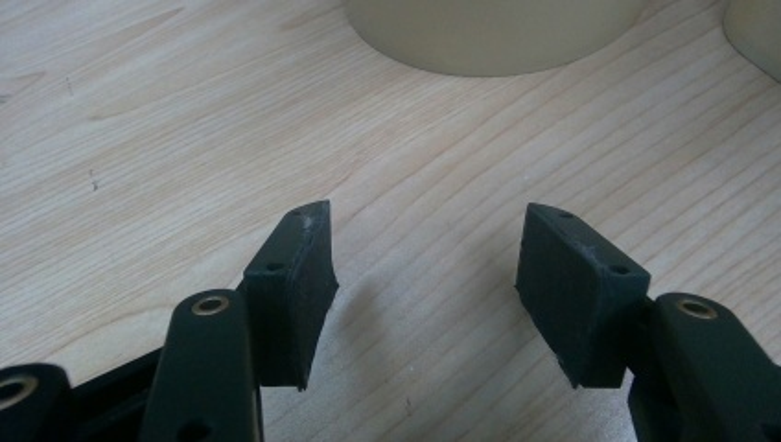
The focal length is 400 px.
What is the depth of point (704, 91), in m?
0.135
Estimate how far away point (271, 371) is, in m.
0.074
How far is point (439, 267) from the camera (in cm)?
11.8
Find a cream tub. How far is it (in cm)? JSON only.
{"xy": [494, 32], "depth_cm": 13.5}
